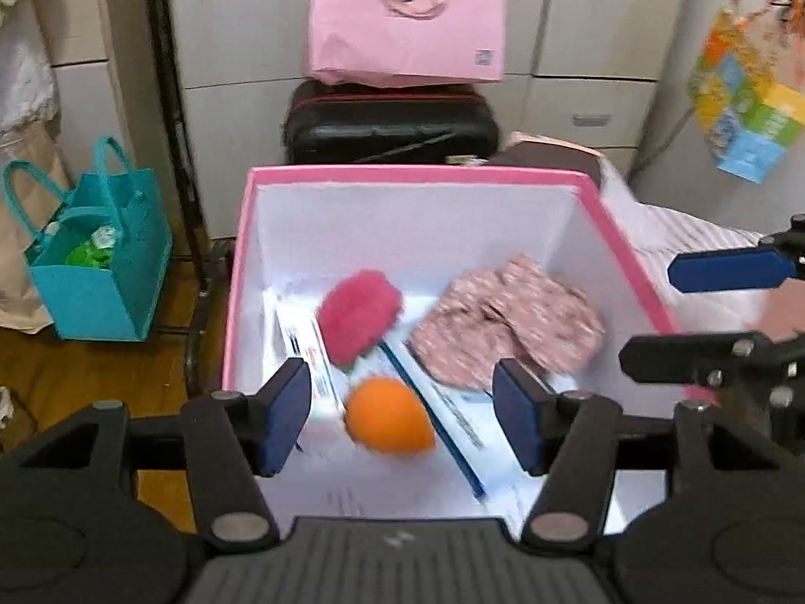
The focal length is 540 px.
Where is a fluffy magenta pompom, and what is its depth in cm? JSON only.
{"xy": [358, 312], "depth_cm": 30.9}
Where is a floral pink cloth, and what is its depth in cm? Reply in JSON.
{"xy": [507, 322], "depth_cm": 29.4}
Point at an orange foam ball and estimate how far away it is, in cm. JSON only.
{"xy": [388, 417], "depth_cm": 26.9}
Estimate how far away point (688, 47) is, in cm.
102.2
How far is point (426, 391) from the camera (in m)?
0.305
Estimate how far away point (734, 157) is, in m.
0.778
